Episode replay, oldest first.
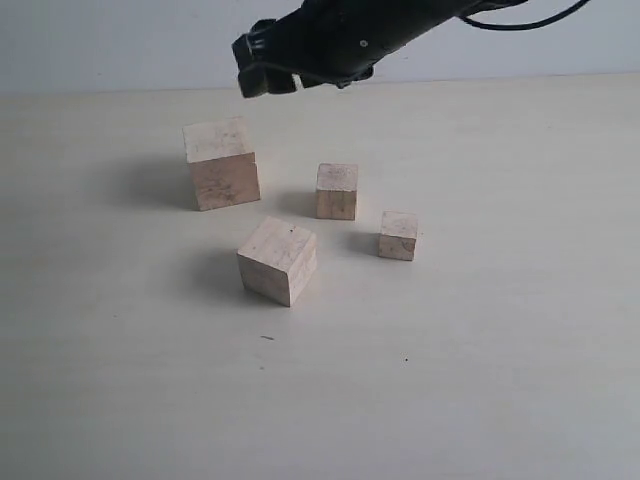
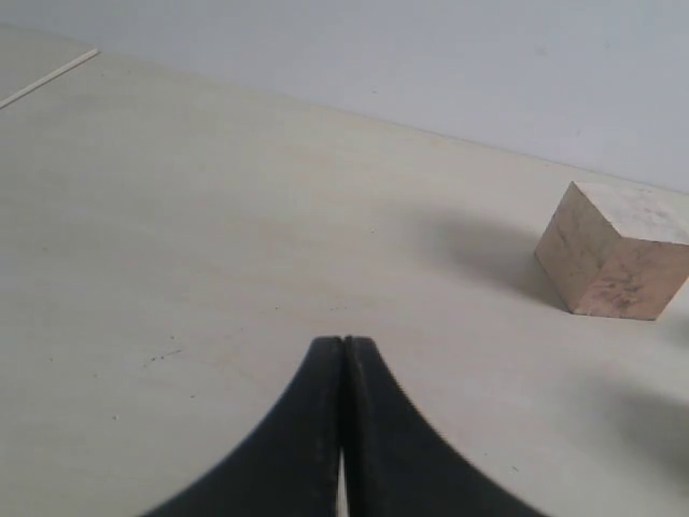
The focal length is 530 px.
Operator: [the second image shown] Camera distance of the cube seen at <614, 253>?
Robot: The distance from the camera to the cube seen at <614, 253> comes out to 381 mm.
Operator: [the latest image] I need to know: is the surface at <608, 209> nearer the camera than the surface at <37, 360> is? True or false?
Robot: False.
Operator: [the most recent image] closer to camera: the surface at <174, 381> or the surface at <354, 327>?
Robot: The surface at <174, 381> and the surface at <354, 327> differ in depth, and the closer of them is the surface at <174, 381>.
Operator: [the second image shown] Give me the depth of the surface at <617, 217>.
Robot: Seen from the camera, the surface at <617, 217> lies at a depth of 389 mm.
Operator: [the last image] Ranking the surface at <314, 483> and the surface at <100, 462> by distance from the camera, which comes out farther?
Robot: Depth comparison of the surface at <314, 483> and the surface at <100, 462>: the farther is the surface at <100, 462>.
